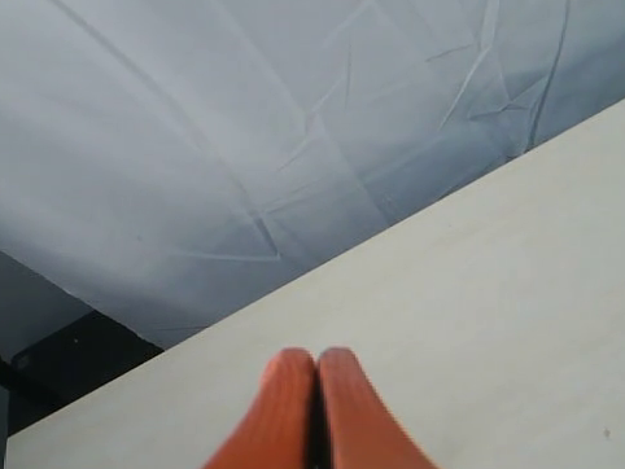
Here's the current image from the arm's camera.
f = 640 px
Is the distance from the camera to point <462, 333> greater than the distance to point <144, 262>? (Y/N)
N

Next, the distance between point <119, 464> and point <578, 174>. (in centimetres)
46

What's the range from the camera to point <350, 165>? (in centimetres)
62

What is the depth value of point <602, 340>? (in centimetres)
44

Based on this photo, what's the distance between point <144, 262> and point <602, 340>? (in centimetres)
42

